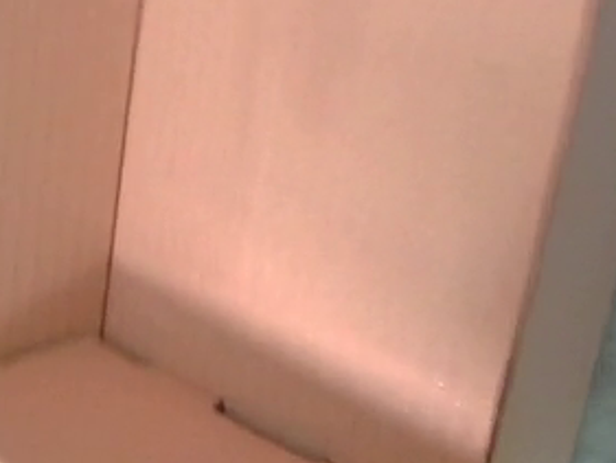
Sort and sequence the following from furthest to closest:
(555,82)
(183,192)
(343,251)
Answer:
(183,192) → (343,251) → (555,82)

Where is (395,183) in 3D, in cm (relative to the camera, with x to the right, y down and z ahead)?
(1.3, -0.7, 13.2)

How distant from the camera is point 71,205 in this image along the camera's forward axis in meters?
0.162

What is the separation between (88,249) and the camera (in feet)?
0.553

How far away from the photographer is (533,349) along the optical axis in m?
0.090

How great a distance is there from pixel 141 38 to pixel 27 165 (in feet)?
0.108

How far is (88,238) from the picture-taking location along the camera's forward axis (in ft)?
0.550

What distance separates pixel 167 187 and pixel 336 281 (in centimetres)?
4.2

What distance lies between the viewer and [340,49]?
0.447 ft

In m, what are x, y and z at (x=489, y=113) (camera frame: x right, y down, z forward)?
(0.026, -0.017, 0.122)

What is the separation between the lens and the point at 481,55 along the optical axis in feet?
0.400

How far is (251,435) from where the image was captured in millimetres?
149

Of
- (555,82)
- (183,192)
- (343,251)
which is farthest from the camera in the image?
(183,192)

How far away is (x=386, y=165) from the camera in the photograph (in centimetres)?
13.3

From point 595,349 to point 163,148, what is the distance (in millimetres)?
88

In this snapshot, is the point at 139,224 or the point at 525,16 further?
the point at 139,224

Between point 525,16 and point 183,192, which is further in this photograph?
point 183,192

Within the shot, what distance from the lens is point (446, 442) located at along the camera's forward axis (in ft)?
0.426

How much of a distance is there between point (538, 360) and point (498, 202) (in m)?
0.035

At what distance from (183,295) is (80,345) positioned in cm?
2.6

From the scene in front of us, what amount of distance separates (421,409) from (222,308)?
43mm

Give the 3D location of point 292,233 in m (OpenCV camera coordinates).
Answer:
(-0.003, 0.000, 0.145)

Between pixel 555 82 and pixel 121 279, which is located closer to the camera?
pixel 555 82
